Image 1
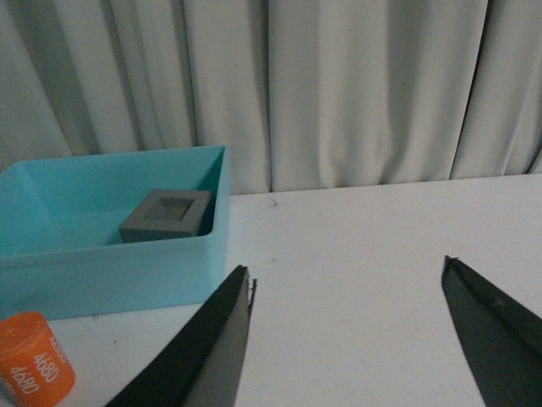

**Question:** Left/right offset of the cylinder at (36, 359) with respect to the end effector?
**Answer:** The TCP must translate sideways to align with the cylinder at (36, 359), by 22.9 centimetres to the left.

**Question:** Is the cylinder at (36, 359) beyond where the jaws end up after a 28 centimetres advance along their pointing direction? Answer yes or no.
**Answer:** No

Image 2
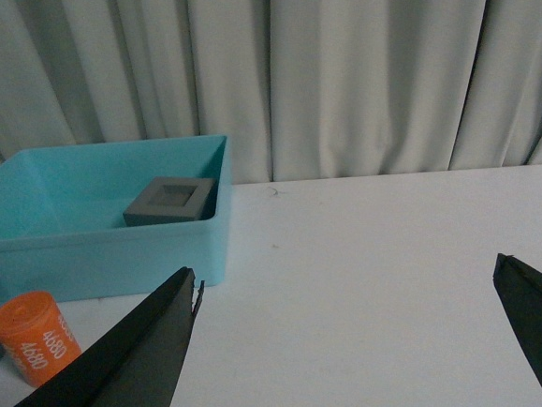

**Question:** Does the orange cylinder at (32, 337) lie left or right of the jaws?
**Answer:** With the gripper as reference, the orange cylinder at (32, 337) sits to the left.

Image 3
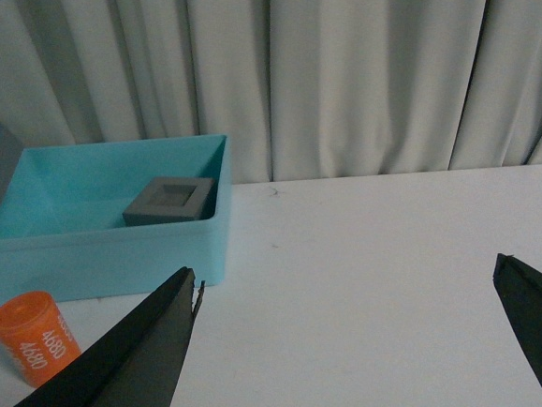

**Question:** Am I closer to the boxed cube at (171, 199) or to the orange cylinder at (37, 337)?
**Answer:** Between the boxed cube at (171, 199) and the orange cylinder at (37, 337), my fingertips are closest to the orange cylinder.

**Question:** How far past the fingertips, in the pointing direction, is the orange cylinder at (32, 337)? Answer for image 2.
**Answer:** The forward distance from the fingertips along the gripper's pointing direction to the orange cylinder at (32, 337) is 13.1 centimetres.

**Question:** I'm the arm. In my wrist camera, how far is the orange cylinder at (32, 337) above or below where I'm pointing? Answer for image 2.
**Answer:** In the wrist camera image, the vertical offset of the orange cylinder at (32, 337) from the gripper's pointing line is 19.8 centimetres down.

